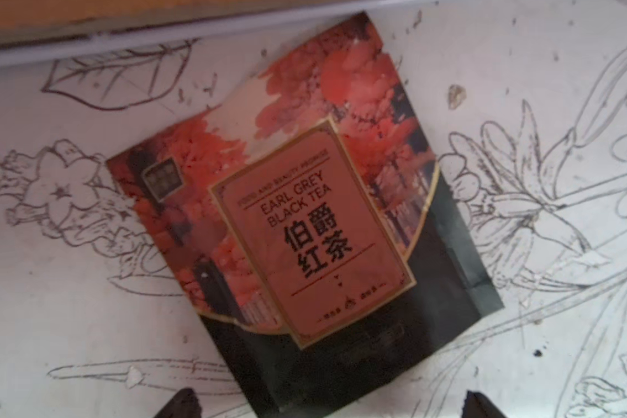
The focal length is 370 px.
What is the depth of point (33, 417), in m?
0.107
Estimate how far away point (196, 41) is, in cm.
9.6
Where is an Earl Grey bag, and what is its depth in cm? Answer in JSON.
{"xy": [303, 227], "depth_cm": 10.2}
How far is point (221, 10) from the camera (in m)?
0.088
